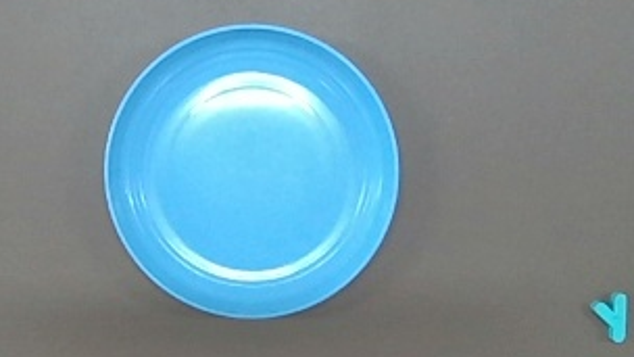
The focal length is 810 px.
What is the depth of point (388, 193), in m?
0.543
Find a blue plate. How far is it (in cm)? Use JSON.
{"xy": [251, 149], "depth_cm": 56.0}
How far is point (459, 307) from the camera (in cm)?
57.2
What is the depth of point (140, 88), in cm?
54.3
